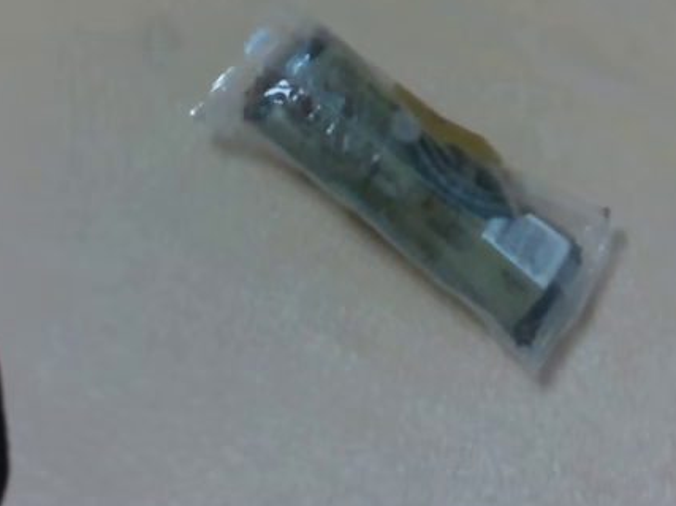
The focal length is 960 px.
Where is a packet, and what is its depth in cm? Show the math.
Pixel: (409, 184)
Opposite edges: (242, 52), (588, 304)
Span in the image = sqrt((588 - 242)**2 + (304 - 52)**2) = 428 px
Physical span ~ 13.6 cm
Depth = focal length * physical span / span in the image = 960 * 13.6 / 428 = 30.5 cm
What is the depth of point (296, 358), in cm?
30.3
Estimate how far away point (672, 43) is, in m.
0.334
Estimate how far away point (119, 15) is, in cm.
31.4
